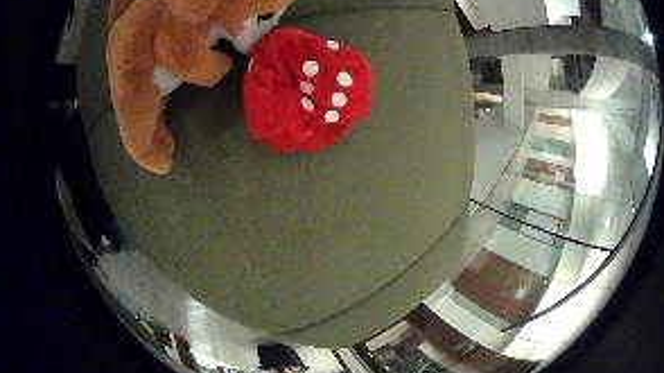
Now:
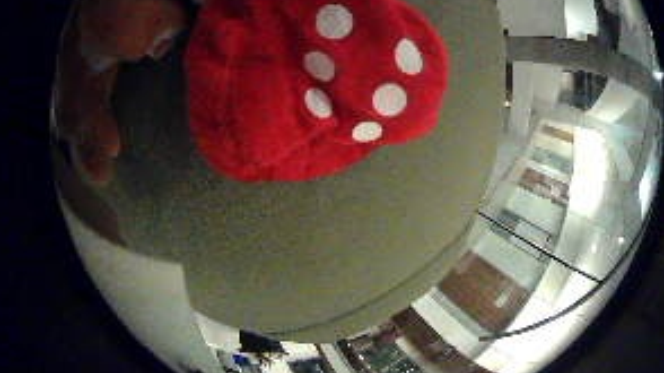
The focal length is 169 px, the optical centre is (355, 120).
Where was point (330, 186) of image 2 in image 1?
[323, 170]
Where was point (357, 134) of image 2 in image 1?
[326, 123]
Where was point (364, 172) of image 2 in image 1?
[346, 159]
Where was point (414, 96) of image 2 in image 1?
[350, 96]
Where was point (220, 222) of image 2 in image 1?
[246, 202]
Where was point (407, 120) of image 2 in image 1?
[349, 114]
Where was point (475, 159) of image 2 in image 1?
[449, 149]
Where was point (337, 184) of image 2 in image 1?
[327, 168]
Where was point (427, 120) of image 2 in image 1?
[362, 113]
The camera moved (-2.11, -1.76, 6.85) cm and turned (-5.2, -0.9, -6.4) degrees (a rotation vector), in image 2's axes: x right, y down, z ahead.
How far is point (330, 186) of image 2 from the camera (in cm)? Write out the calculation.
Match in image 1: (323, 170)
Lens distortion: small
Without the rotation = (323, 170) rotated by (5.2, 0.9, 6.4) degrees = (322, 150)
Disparity in y = 150 − 186 = -36 px
Pixels from centre = 150 − 120 = 30 px
Depth = (focal length × move down − pixels from centre × move ahead) ÷ disparity = (169 × (-1.76) − 30 × 6.85) ÷ (-36) = (-297.44 − 205.5) ÷ (-36) = -502.94 ÷ (-36) = 14.0 cm
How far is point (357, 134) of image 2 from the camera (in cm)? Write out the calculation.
Match in image 1: (326, 123)
Lens distortion: small
Without the rotation = (326, 123) rotated by (5.2, 0.9, 6.4) degrees = (329, 105)
Disparity in y = 105 − 134 = -29 px
Pixels from centre = 105 − 120 = -15 px
Depth = (focal length × move down − pixels from centre × move ahead) ÷ disparity = (169 × (-1.76) − (-15) × 6.85) ÷ (-29) = (-297.44 − (-102.75)) ÷ (-29) = -194.69 ÷ (-29) = 6.7 cm
